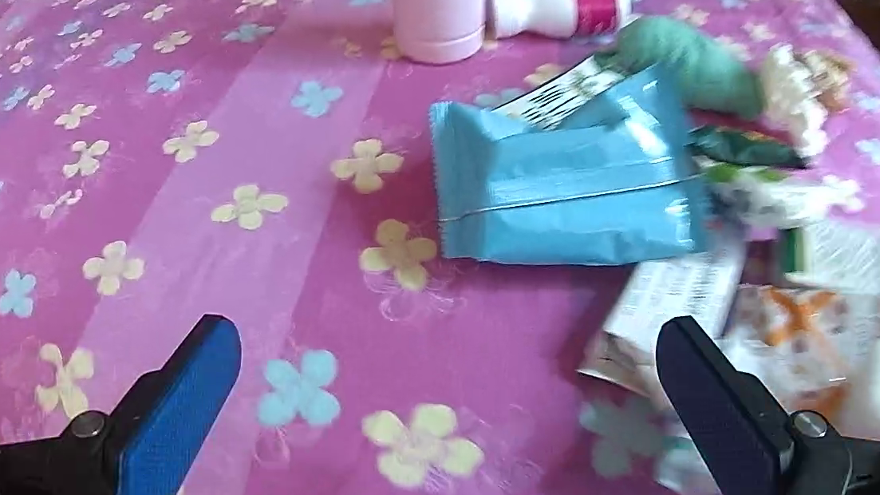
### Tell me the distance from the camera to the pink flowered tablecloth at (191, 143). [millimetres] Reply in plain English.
It's about 297mm away.

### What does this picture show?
Two gripper fingers reach over a pink and purple cloth with yellow and blue flowers, where a shiny blue packet sits beside a jumble of small packages, with a pink container at the top edge.

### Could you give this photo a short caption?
A blue packet and assorted small items lie on a pink and purple flowered cloth.

